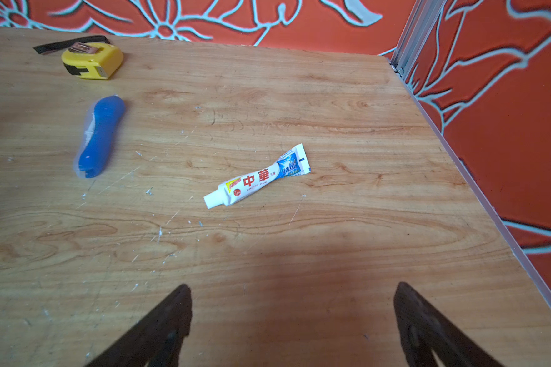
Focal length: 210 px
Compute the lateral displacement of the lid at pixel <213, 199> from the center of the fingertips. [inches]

left by 2.7

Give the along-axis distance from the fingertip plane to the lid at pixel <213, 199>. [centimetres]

8.7

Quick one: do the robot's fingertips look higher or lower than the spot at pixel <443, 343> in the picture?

higher

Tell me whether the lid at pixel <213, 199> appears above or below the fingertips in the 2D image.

above

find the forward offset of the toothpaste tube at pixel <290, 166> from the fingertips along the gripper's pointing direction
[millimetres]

125

